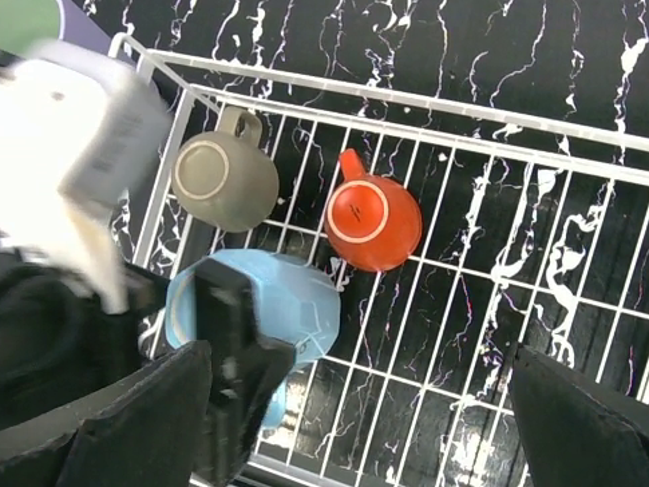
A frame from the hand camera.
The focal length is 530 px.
1. A point one quarter of the way from the lavender tumbler at (16, 8) toward the light blue handled mug at (296, 299) lies on which side of the lavender tumbler at (16, 8), left or right? Return JSON.
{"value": "right"}
2. Pulling the lavender tumbler at (16, 8) to centre it in the picture: is the leading edge its right or left side? Return JSON.
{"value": "right"}
3. After rotating the image 180 degrees, would the lavender tumbler at (16, 8) be shown higher than the light blue handled mug at (296, 299)? Return JSON.
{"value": "no"}
4. In a NumPy image array indexed as img[row, col] with row 0 at the top, is the row index of the light blue handled mug at (296, 299) larger than that of the lavender tumbler at (16, 8)? Return JSON.
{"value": "yes"}
